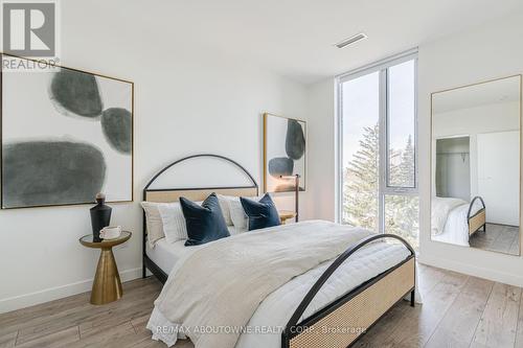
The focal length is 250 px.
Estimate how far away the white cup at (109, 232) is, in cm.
222.3
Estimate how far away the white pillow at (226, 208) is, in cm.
294.5
